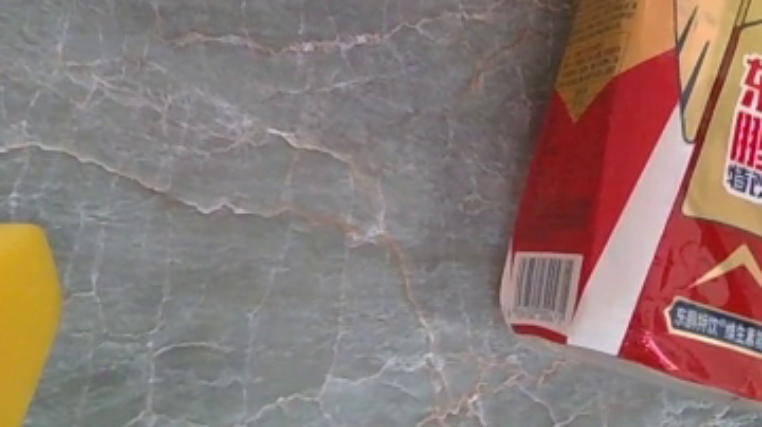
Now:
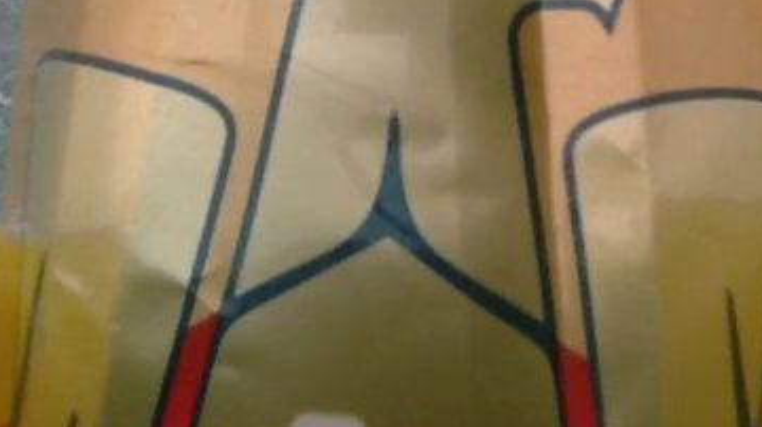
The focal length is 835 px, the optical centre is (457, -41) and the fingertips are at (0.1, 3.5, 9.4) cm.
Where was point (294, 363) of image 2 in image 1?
[753, 41]
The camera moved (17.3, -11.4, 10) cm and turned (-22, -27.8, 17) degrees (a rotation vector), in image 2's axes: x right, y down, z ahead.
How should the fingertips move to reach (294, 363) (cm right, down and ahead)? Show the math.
In image 1: (753, 41)
Lens distortion: small
With the camera's turn undone = (753, 41) rotated by (22, 27.8, -17) degrees = (1370, -545)
Shift in x = 1370 - 294 = 1076 px
Pixels from centre = 1370 - 457 = 913 px
Depth = (focal length * move right - pixels from centre * move ahead) / shift = (835 * 17.3 - 913 * 10) / 1076 = (14445.5 - 9130) / 1076 = 5315.5 / 1076 = 4.9 cm
Right of the camera = (x - centre x) * depth / focal length = (294 - 457) * 4.9 / 835 = -1.0 cm
Down from the camera = (y - centre y) * depth / focal length = (363 - (-41)) * 4.9 / 835 = 2.4 cm
Offset = (right, down, depth) - fingertips = (-1.0, 2.4, 4.9) - (0.1, 3.5, 9.4) = (-1.1, -1.1, -4.5) cm
Between the fingers? no
